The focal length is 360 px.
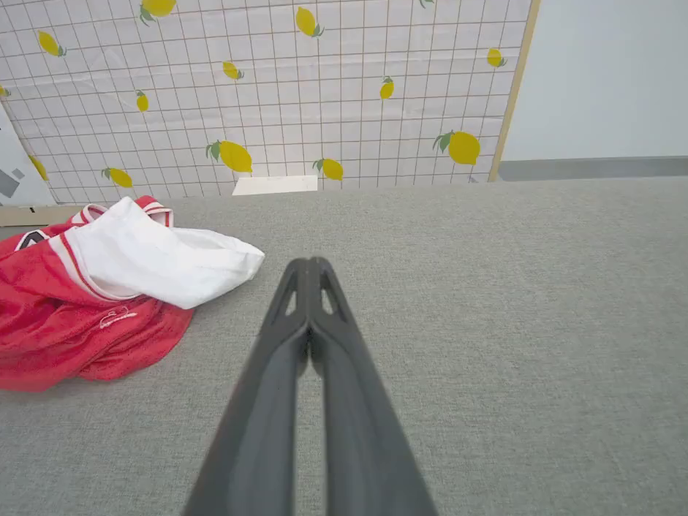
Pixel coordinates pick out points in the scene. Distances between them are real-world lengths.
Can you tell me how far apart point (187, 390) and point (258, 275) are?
11.5cm

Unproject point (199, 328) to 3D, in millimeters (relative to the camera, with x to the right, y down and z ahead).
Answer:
(-112, 55, 266)

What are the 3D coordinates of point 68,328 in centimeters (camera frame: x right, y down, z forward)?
(-17.5, 4.6, 20.4)

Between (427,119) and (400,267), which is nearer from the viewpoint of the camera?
(400,267)

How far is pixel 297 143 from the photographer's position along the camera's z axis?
0.90 m

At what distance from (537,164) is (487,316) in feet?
3.59

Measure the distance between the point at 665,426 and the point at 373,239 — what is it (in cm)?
23.6

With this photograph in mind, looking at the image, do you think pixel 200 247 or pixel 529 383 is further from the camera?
pixel 200 247

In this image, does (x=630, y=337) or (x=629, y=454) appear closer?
(x=629, y=454)

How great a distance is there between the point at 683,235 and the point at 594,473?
283mm

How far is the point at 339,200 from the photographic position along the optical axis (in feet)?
1.42

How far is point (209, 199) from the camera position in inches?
17.54

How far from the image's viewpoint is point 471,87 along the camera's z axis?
0.84 meters

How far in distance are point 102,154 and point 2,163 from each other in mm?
311

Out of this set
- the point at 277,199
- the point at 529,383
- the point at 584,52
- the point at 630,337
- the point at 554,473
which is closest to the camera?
the point at 554,473

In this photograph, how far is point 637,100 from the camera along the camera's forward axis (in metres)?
1.07

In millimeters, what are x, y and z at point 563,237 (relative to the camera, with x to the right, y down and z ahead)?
(206, -20, 361)

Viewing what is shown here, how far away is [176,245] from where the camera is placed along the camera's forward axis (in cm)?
26.0

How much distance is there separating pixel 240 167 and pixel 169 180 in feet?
0.70

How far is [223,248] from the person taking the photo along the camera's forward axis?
27.3cm

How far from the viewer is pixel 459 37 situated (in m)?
0.77

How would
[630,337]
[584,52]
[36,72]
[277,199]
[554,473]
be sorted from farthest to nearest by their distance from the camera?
1. [584,52]
2. [36,72]
3. [277,199]
4. [630,337]
5. [554,473]

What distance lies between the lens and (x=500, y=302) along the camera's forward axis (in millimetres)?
290
